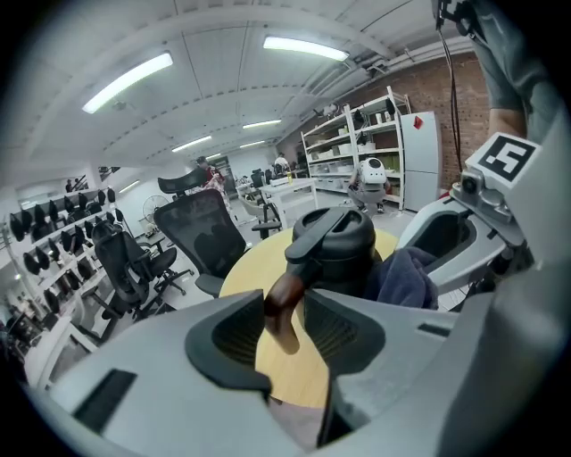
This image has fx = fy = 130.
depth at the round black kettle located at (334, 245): 10.7 centimetres
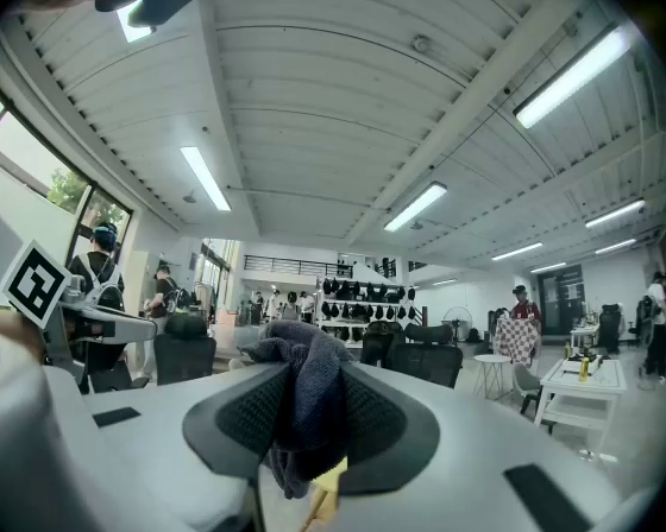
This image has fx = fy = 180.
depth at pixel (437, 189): 175.9 centimetres
